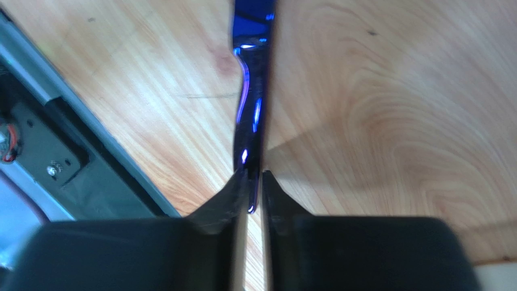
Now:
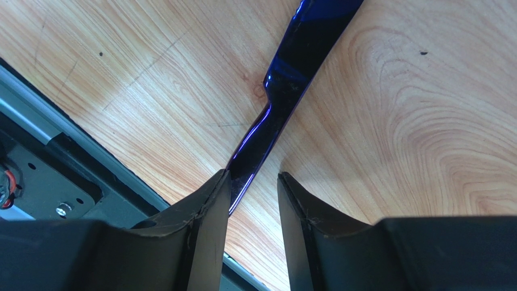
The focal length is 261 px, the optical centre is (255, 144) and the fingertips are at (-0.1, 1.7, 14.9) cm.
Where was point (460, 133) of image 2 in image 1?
[413, 123]
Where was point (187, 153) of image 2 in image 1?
[161, 124]
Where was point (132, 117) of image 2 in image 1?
[115, 83]
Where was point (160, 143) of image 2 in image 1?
[138, 112]
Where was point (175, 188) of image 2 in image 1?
[151, 160]
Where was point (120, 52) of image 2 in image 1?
[107, 18]
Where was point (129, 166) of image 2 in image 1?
[113, 134]
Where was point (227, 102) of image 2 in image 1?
[195, 74]
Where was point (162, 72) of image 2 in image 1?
[141, 41]
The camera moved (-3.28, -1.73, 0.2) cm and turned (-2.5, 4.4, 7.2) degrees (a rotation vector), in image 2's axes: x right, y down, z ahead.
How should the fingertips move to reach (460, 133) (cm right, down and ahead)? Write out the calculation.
Same point in image 1: (413, 123)
Lens distortion: small
Corrected for the turn = (413, 123) rotated by (2.5, -4.4, -7.2) degrees = (383, 95)
Shift in x = 383 - 460 = -77 px
Pixels from centre = 383 - 255 = 128 px
Depth = (focal length * move right - pixels from centre * move ahead) / shift = (261 * (-3.28) - 128 * 0.2) / (-77) = (-856.08 - 25.6) / (-77) = -881.68 / (-77) = 11.5 cm
Right of the camera: about 9.2 cm
Down from the camera: about -0.5 cm
From the fingertips = (right, down, depth) - fingertips = (9.2, -0.5, 11.5) - (-0.1, 1.7, 14.9) = (9.3, -2.2, -3.4) cm
Between the fingers? no
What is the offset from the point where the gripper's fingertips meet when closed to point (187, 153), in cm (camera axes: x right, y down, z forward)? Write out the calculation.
Same point in image 1: (161, 124)
Lens distortion: small
Corrected for the turn = (161, 124) rotated by (2.5, -4.4, -7.2) degrees = (135, 125)
Shift in x = 135 - 187 = -52 px
Pixels from centre = 135 - 255 = -120 px
Depth = (focal length * move right - pixels from centre * move ahead) / shift = (261 * (-3.28) - (-120) * 0.2) / (-52) = (-856.08 - (-24)) / (-52) = -832.08 / (-52) = 16.0 cm
Right of the camera = (x - centre x) * depth / focal length = (187 - 255) * 16.0 / 261 = -4.2 cm
Down from the camera = (y - centre y) * depth / focal length = (153 - 144) * 16.0 / 261 = 0.6 cm
From the fingertips = (right, down, depth) - fingertips = (-4.2, 0.6, 16.0) - (-0.1, 1.7, 14.9) = (-4.1, -1.1, 1.1) cm
Between the fingers? no
